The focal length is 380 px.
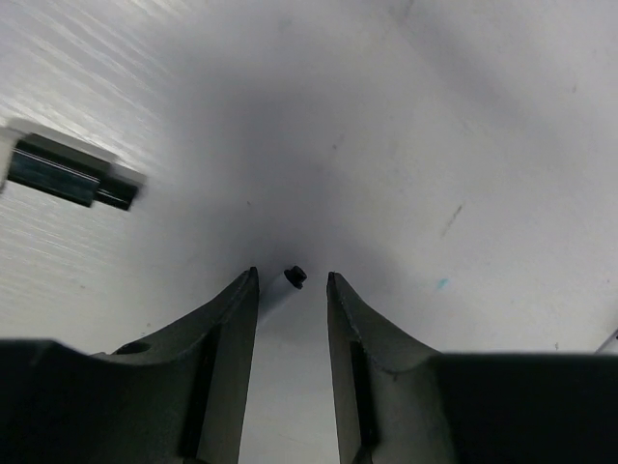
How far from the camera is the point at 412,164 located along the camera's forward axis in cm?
14.7

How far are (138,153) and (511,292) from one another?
0.18m

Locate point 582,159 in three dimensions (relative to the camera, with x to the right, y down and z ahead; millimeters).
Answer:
(123, -33, 167)

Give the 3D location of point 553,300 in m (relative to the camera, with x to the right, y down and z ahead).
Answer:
(0.134, 0.036, 0.203)

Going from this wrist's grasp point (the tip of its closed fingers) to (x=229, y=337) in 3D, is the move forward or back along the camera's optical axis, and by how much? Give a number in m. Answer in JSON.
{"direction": "back", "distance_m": 0.053}

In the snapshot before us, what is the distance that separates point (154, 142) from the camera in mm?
122

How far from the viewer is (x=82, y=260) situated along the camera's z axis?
0.13 metres

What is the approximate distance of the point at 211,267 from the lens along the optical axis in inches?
5.73

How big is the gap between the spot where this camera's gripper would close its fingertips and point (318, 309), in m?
0.03

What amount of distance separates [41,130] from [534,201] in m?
0.19

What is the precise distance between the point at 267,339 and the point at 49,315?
0.278 ft

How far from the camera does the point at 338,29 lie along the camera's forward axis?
120 millimetres

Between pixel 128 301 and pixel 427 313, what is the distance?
0.13 m

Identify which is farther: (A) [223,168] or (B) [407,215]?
(B) [407,215]

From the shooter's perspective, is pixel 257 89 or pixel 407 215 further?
pixel 407 215

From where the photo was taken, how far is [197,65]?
0.12 metres

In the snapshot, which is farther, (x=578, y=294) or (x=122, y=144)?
(x=578, y=294)

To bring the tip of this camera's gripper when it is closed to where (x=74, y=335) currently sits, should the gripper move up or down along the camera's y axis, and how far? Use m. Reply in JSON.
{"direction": "down", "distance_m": 0.021}

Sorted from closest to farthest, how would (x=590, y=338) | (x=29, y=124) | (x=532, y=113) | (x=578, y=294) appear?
1. (x=29, y=124)
2. (x=532, y=113)
3. (x=578, y=294)
4. (x=590, y=338)

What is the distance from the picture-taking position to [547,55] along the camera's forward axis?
0.14 metres

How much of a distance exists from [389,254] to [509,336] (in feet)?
0.33

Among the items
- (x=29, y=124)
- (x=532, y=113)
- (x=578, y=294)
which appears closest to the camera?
(x=29, y=124)

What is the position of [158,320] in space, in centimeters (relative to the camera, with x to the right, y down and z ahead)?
(-5.9, 3.4, 15.0)

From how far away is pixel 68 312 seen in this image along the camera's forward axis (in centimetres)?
13.9

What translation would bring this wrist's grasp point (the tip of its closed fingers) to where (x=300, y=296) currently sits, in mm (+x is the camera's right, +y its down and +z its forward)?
(3, 9, 12)

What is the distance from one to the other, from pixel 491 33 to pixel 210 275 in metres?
0.14

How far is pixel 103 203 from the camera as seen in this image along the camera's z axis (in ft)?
0.41
